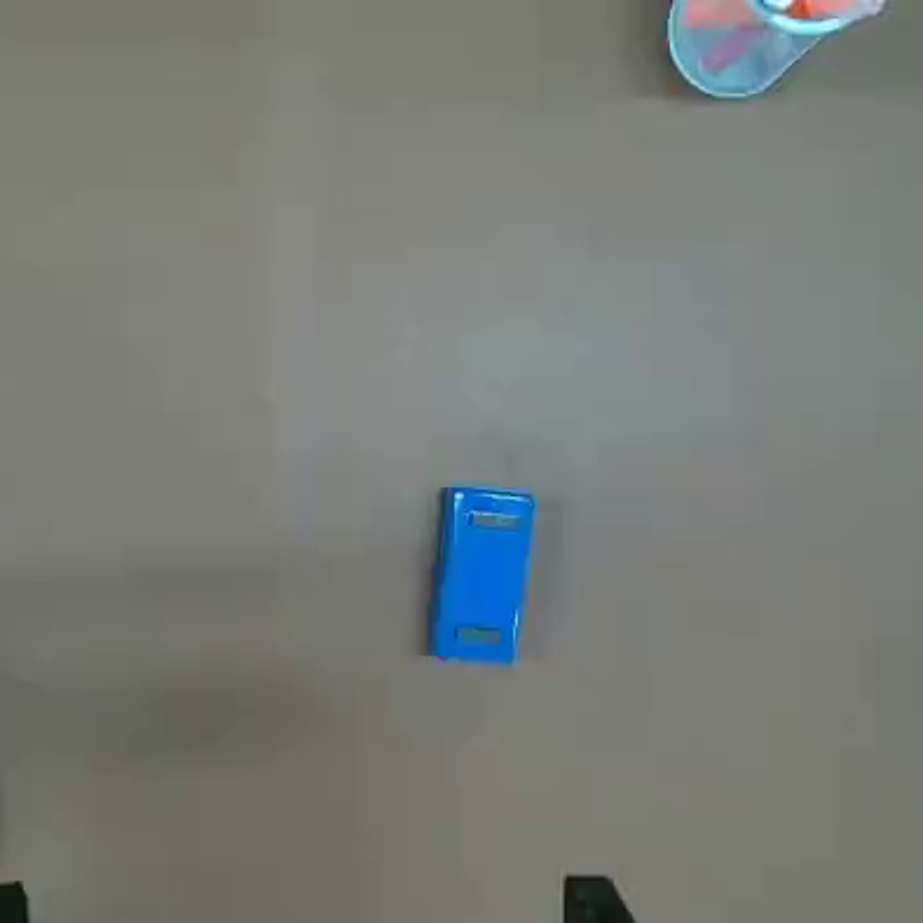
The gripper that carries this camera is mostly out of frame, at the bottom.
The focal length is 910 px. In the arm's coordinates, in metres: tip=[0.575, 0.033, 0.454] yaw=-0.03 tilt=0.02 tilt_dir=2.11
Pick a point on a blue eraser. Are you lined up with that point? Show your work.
Blue eraser: pixel (483, 521)
Spot straight below the gripper: (350, 581)
Offset right in the image ≈ 0.083 m
Offset up in the image ≈ 0.041 m
Image right, in the arm's axes = (cos(yaw), sin(yaw)) = (cos(-0.03), sin(-0.03)) = (1.000, -0.030)
Image up, in the arm's axes = (-sin(yaw), cos(yaw)) = (0.030, 1.000)
Move = offset right × image right + offset up × image up = 0.083 × (1.000, -0.030) + 0.041 × (0.030, 1.000) = (0.084, 0.039) m
Target = tip + move = (0.575, 0.033) + (0.084, 0.039) = (0.659, 0.072) m
Length of the move = √(0.084² + 0.039²) = 0.093 m
Lined up (within 0.02 m)? 0.093 ≥ 0.02, so no
